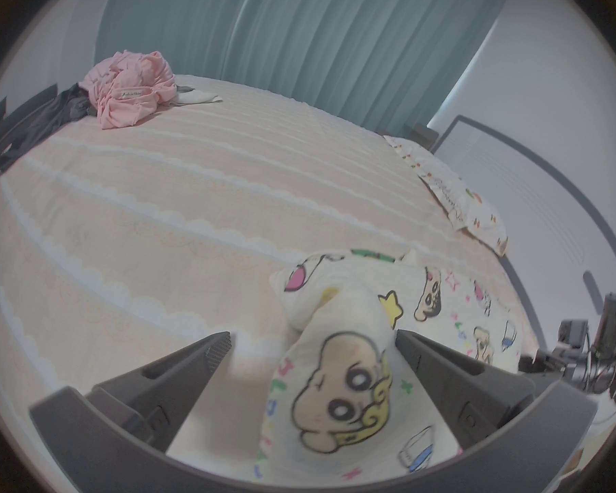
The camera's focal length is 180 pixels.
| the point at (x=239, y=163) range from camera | 212 mm |
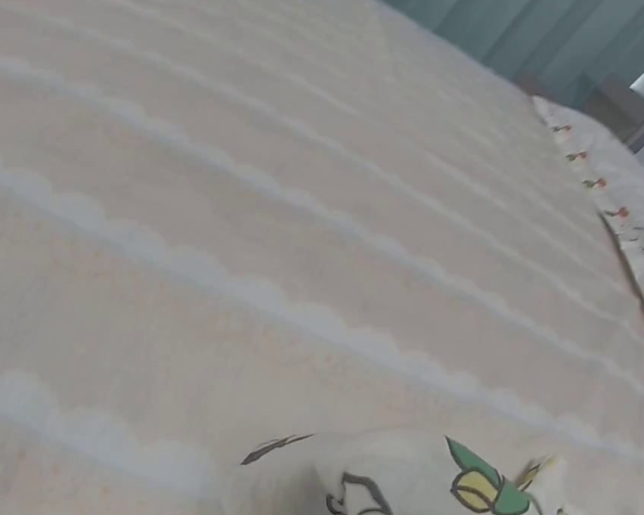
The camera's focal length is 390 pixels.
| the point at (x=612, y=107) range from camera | 1106 mm |
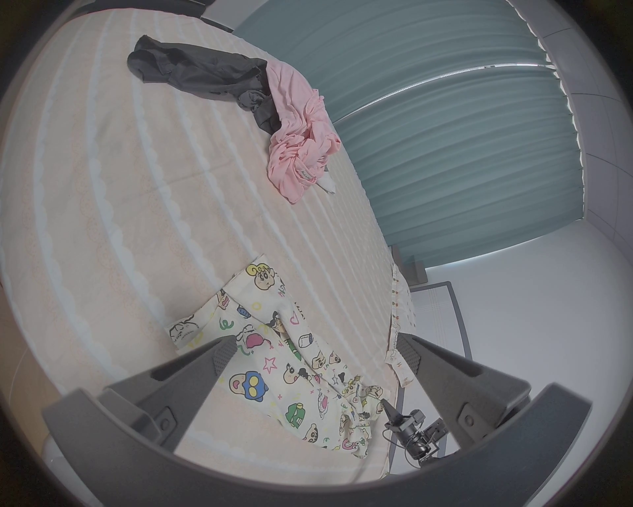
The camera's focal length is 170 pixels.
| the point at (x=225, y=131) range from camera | 260 mm |
